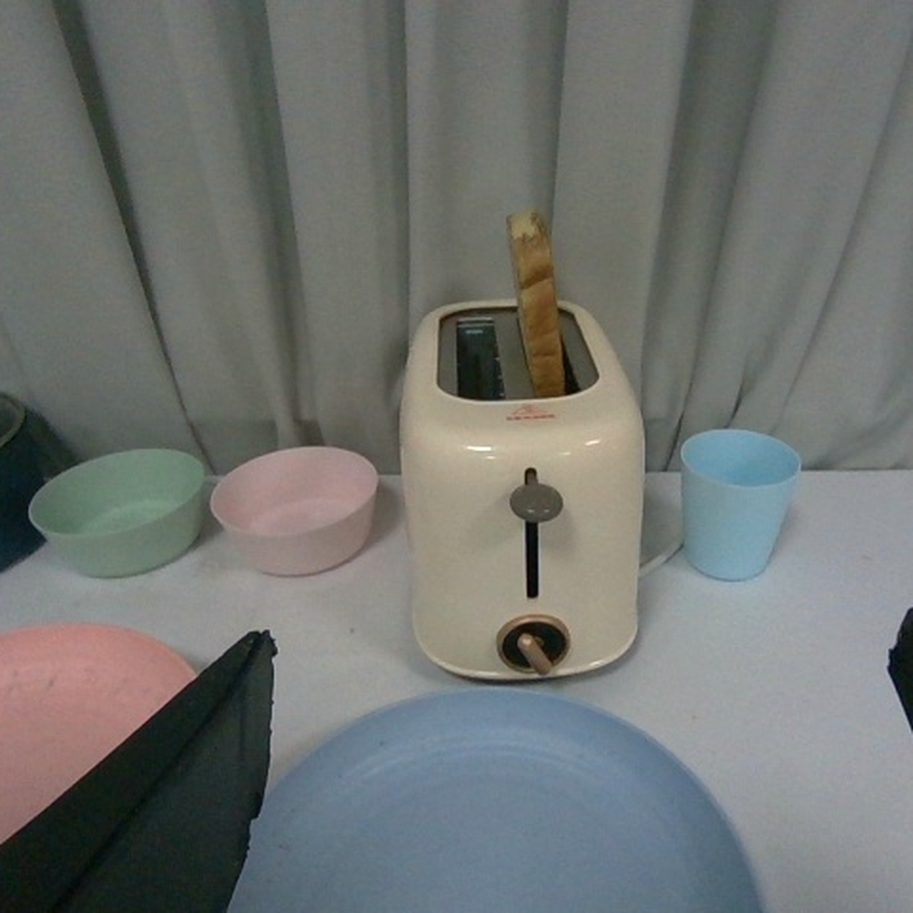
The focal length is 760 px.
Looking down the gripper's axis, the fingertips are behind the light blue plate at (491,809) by 15.3 centimetres.
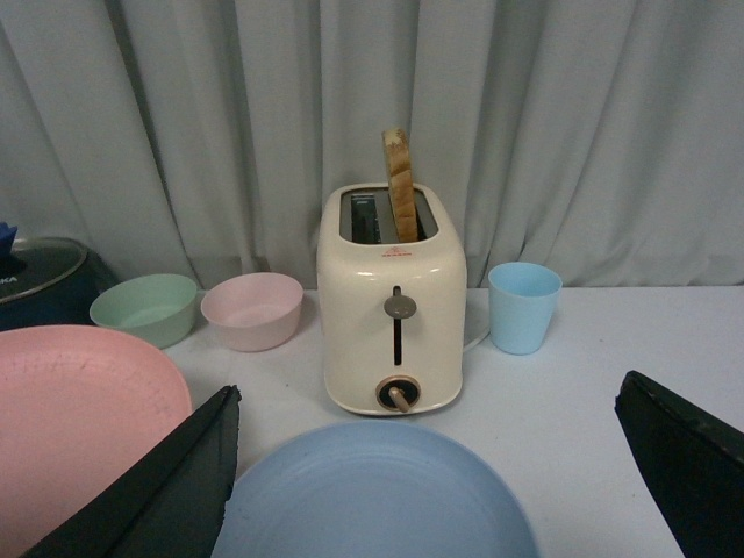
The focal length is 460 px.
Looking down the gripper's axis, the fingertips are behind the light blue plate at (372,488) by 15.7 centimetres.
